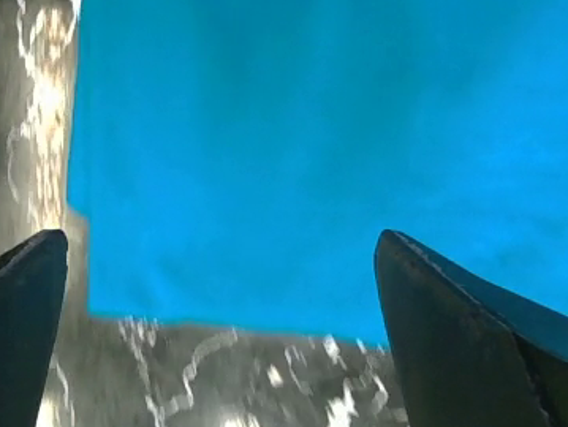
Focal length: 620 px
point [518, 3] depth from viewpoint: 20.7 centimeters
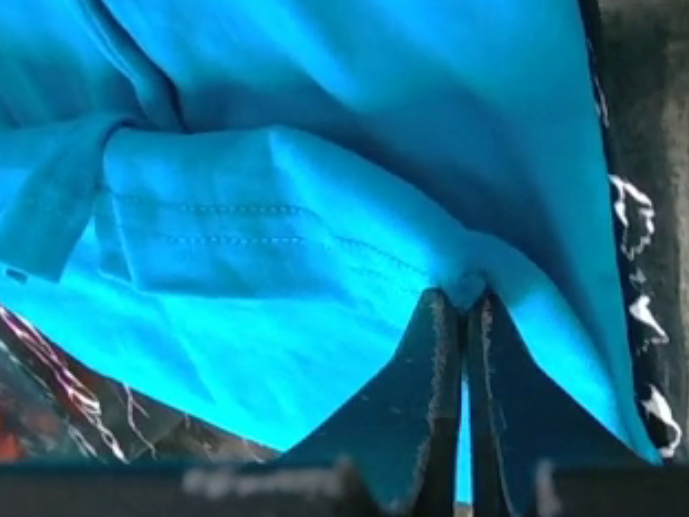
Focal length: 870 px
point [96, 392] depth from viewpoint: 45.3 centimeters
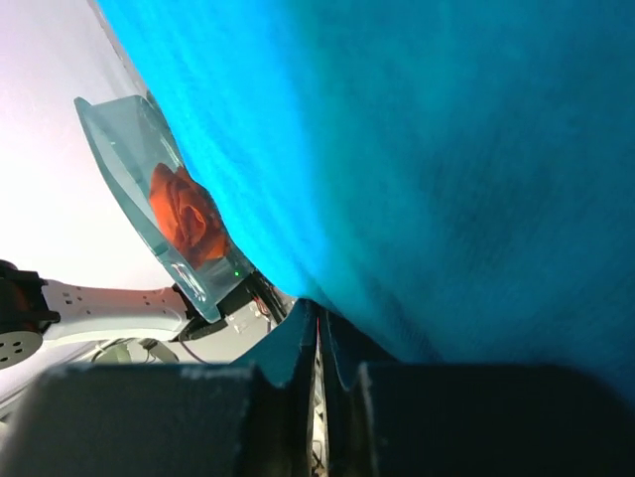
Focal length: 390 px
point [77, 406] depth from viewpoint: 3.2 centimeters
